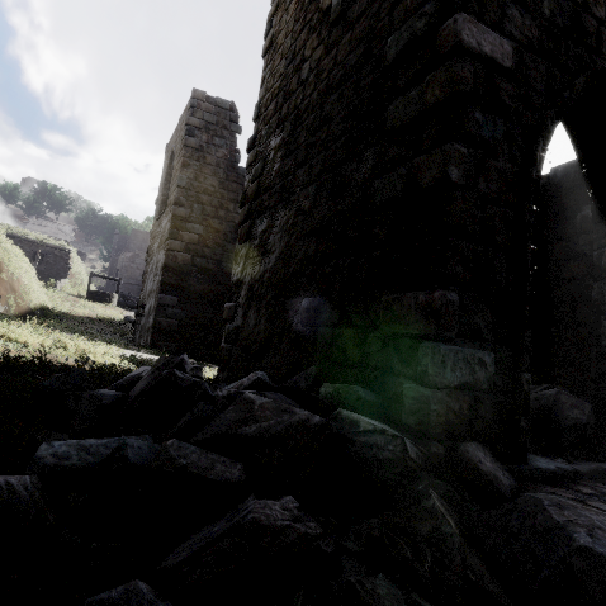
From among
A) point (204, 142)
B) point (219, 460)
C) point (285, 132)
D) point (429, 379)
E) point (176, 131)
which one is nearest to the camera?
point (219, 460)

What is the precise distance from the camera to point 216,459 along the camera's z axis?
2.11m

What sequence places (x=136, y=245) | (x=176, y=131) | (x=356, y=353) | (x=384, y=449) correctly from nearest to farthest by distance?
(x=384, y=449), (x=356, y=353), (x=176, y=131), (x=136, y=245)

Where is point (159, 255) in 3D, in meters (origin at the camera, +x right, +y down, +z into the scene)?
(-5.90, -1.97, 16.01)

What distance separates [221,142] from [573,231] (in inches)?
496

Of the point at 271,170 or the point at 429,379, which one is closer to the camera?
the point at 429,379

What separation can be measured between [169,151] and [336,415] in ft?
64.1

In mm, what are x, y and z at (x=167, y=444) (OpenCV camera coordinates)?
(-692, 711, 2046)

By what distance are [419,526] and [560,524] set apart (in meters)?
0.78

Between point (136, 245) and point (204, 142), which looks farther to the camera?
point (136, 245)

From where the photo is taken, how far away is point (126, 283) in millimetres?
43975

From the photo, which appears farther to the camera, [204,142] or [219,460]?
[204,142]

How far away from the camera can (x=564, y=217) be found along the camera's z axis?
8411 millimetres

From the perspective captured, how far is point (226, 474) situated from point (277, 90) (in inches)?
309

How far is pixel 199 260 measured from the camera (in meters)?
15.4

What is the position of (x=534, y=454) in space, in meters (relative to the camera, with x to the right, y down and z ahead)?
(2.26, 1.48, 4.27)

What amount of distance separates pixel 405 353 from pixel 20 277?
18.5 m

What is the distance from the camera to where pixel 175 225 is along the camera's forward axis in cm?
1494

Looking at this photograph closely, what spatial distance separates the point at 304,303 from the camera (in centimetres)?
529

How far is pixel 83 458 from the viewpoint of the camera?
2657 mm

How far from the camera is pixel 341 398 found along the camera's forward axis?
11.8 feet

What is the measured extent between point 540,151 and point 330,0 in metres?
4.34

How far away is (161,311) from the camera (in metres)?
14.6
